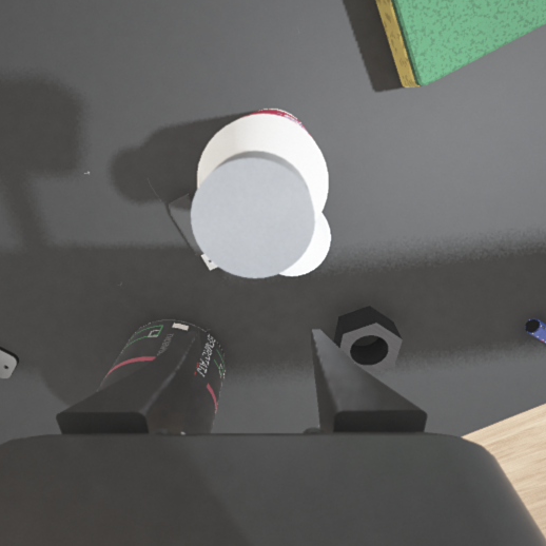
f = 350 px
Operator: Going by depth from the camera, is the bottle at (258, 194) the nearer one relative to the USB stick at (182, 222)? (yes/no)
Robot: Yes.
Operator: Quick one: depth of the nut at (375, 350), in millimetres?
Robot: 244 mm.
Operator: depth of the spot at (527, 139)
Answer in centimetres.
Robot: 18.7 cm.
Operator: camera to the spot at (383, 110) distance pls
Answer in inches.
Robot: 7.2 in.
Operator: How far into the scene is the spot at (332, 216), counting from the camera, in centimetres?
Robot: 21.0 cm.
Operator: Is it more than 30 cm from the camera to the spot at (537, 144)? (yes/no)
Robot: No.
